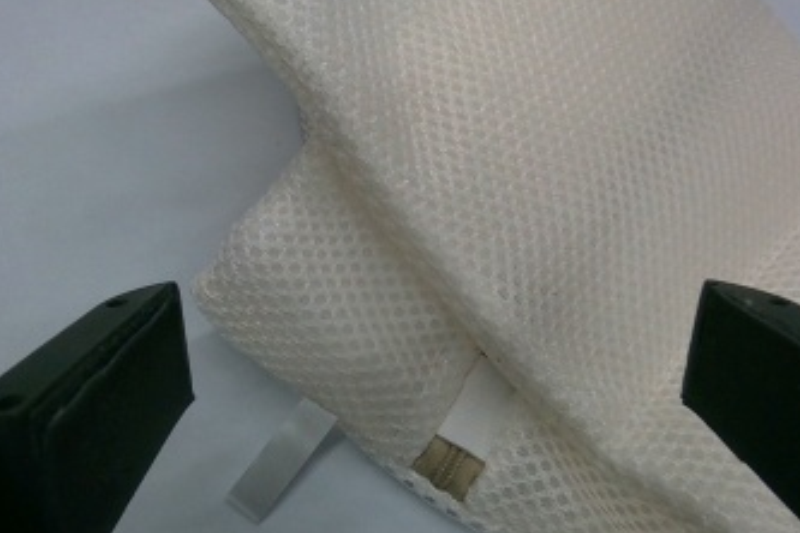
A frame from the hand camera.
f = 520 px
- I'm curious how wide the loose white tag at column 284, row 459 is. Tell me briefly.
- About 1.2 centimetres, judging by the image.
